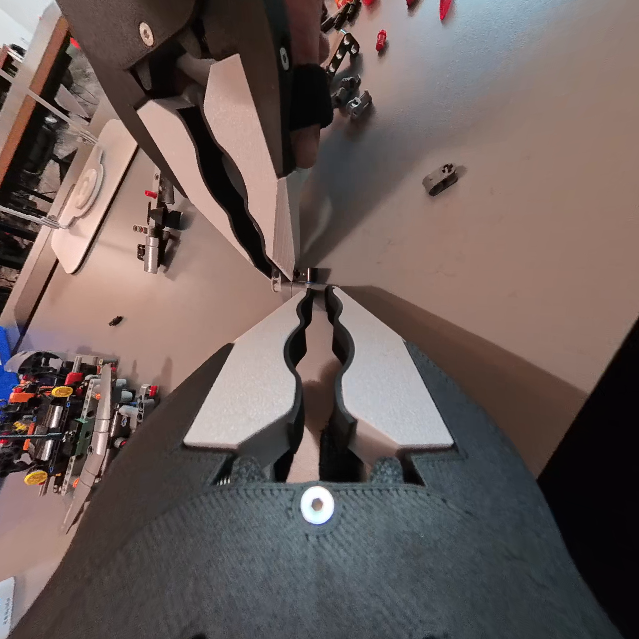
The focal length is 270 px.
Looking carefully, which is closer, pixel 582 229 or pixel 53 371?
pixel 582 229

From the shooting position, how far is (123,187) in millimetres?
347

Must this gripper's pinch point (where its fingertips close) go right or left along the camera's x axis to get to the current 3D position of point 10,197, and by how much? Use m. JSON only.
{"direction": "left", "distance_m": 1.452}

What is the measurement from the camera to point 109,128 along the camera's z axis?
16.37 inches

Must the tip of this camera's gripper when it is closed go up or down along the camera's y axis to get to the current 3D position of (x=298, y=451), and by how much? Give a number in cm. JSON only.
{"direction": "down", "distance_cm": 8.7}

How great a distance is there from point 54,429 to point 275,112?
0.908ft

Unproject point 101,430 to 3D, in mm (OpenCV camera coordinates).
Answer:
(-149, 76, 184)

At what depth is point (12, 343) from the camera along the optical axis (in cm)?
44.1

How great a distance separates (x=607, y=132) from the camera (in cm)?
10.7

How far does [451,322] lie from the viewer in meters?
0.12

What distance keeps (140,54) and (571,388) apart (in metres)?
0.20

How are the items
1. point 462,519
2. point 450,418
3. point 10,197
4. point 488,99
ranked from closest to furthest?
1. point 462,519
2. point 450,418
3. point 488,99
4. point 10,197

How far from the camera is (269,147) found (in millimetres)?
109

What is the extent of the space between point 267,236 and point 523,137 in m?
0.13

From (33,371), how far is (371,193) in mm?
359

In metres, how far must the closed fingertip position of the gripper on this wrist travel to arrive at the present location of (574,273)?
0.11

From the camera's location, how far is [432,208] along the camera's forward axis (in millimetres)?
137

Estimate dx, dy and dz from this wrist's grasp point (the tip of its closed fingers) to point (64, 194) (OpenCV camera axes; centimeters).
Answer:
(-45.4, -20.8, 32.6)

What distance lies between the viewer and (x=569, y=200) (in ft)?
0.36

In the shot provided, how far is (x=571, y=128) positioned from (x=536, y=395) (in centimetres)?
11.3

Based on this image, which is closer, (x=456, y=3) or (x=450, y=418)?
(x=450, y=418)

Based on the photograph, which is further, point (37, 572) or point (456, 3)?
point (37, 572)

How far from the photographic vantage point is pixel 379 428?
66mm

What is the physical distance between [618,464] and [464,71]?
19.0 centimetres

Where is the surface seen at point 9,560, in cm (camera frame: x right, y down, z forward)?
(-33.0, 25.7, 28.5)

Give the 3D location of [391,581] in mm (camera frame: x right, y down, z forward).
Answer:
(11, 40, 41)

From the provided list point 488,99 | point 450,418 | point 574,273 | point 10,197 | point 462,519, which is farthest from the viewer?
point 10,197
